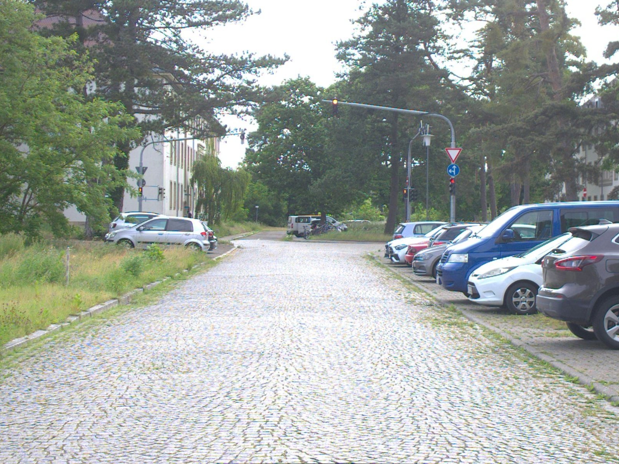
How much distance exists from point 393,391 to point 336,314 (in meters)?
9.58

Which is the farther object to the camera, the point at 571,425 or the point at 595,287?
the point at 595,287

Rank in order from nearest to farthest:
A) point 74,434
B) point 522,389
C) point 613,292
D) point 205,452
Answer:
point 205,452, point 74,434, point 522,389, point 613,292

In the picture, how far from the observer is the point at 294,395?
11319mm

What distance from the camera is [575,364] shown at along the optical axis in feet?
48.9

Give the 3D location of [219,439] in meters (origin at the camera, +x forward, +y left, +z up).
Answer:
(9.05, 0.61, -1.41)

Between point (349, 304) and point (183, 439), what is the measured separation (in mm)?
14675

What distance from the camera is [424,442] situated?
9.16m

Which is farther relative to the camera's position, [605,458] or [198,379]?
[198,379]

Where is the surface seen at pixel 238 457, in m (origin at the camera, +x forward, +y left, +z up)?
(8.37, 0.45, -1.41)

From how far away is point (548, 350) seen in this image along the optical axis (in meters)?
16.5

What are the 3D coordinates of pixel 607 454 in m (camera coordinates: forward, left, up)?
(8.97, -2.02, -1.49)

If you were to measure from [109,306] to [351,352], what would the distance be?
7.80m

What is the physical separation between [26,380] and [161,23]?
5274cm

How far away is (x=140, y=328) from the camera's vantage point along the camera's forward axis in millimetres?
18476

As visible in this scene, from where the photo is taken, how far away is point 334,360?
561 inches

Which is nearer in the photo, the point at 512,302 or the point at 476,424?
the point at 476,424

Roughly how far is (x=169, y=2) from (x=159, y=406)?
2237 inches

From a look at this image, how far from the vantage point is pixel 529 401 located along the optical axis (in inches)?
453

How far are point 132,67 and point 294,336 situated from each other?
165ft

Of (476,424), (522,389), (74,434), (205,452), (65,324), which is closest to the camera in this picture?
(205,452)

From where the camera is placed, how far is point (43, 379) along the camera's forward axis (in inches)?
488

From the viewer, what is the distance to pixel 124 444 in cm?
891
